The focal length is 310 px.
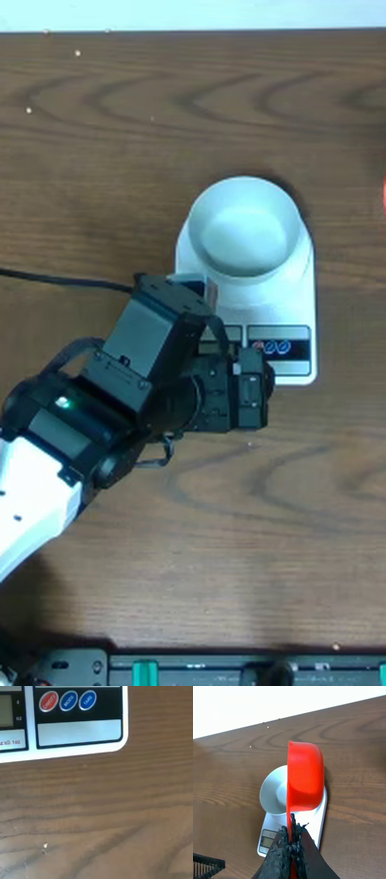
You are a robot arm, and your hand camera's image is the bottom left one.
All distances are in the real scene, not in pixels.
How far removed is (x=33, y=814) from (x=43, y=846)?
0.024 m

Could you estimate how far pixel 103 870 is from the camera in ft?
0.823

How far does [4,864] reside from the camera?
0.215 metres

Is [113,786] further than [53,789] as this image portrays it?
Yes

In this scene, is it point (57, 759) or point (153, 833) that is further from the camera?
point (153, 833)

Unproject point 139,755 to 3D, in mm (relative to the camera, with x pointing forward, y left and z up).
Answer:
(260, -36, 23)

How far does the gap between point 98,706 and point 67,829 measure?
94 mm

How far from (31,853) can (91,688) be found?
4.94 inches

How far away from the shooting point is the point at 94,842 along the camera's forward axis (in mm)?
246

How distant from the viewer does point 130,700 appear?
25.3 centimetres

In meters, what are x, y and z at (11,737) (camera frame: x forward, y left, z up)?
(0.196, 0.055, 0.029)

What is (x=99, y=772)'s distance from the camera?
244 mm

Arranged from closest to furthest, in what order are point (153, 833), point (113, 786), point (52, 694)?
point (52, 694), point (113, 786), point (153, 833)

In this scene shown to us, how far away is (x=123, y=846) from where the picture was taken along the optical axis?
0.258m

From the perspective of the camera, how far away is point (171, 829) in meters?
0.280

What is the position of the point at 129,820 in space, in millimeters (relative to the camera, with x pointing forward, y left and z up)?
(259, -27, -31)

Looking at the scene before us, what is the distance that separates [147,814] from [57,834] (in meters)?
0.082

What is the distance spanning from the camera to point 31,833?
0.730 ft

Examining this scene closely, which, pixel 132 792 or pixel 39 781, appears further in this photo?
pixel 132 792

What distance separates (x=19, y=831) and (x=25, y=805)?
19 mm

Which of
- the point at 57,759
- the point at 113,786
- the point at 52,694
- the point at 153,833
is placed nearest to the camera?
the point at 52,694

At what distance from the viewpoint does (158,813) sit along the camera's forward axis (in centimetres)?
27.3

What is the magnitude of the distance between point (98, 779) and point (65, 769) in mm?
29
